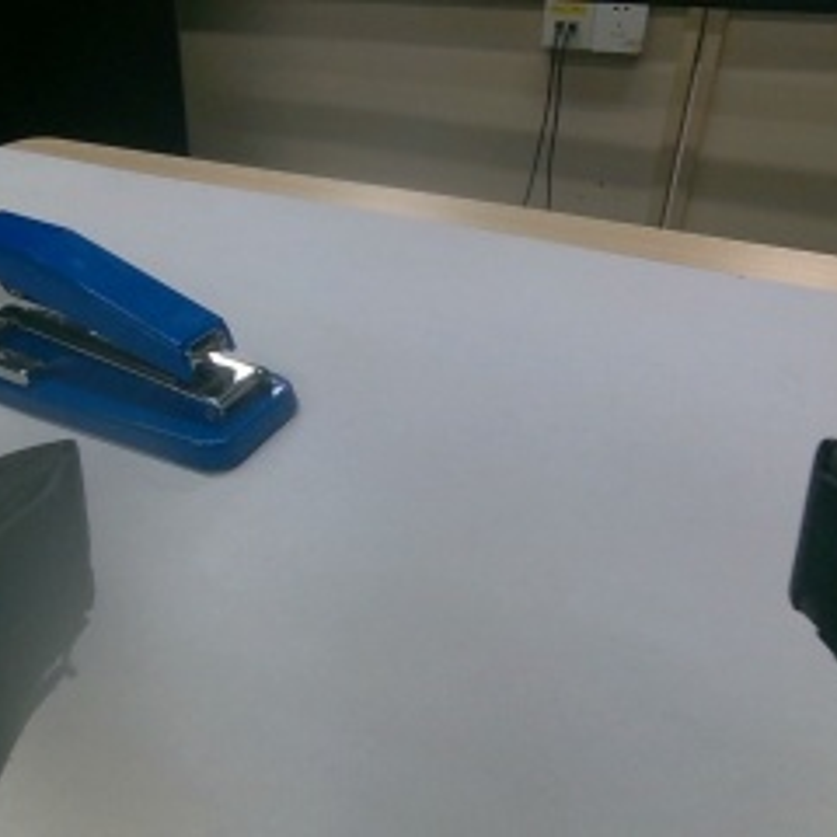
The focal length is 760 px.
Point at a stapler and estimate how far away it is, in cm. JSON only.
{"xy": [99, 353], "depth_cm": 26.3}
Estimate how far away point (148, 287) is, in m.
0.258
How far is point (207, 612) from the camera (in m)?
0.198
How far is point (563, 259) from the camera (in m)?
0.375
